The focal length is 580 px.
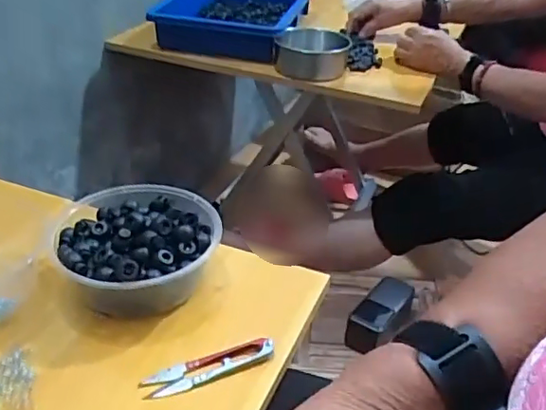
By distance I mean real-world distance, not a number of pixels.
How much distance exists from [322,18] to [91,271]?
3.662 feet

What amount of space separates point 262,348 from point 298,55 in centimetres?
59.3

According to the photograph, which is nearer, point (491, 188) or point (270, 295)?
point (270, 295)

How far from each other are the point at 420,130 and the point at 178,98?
62.4cm

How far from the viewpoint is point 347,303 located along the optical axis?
93.9 cm

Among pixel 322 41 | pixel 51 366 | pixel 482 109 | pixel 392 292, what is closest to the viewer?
pixel 51 366

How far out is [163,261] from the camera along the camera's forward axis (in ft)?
1.571

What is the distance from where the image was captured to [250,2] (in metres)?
1.280

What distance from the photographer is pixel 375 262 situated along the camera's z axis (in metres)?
1.154

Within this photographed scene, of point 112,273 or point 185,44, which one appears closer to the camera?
point 112,273

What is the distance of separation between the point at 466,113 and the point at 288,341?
1029mm

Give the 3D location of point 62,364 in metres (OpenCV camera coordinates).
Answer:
(-0.161, 0.122, 0.450)

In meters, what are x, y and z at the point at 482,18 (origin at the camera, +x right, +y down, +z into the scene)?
(0.417, -0.371, 1.153)

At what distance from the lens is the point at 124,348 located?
1.528ft

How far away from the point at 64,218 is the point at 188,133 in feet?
3.355

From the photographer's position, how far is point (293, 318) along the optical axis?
1.605 ft

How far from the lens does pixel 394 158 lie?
1.599m

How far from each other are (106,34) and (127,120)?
349 millimetres

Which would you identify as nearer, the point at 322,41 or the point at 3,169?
the point at 3,169

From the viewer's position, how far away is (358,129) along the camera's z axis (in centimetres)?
166.8

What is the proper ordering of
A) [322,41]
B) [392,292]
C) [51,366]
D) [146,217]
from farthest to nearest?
1. [322,41]
2. [392,292]
3. [146,217]
4. [51,366]

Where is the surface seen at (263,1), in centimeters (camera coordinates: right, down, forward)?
(-2.2, -44.4, 127.3)

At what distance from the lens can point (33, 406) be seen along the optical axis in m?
0.416
